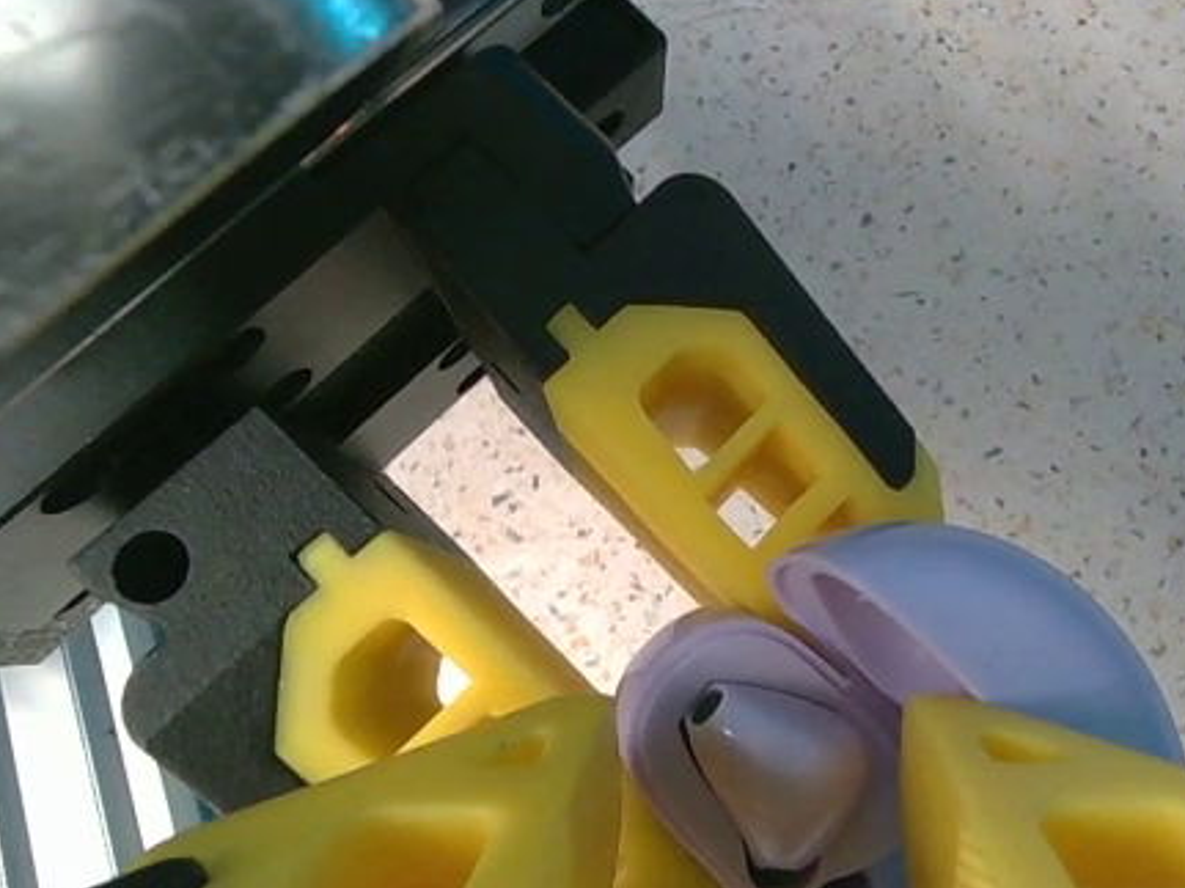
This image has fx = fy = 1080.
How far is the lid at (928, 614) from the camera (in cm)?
9.7
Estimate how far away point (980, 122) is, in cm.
30.2
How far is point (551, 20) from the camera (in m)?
0.120
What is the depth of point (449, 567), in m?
0.097
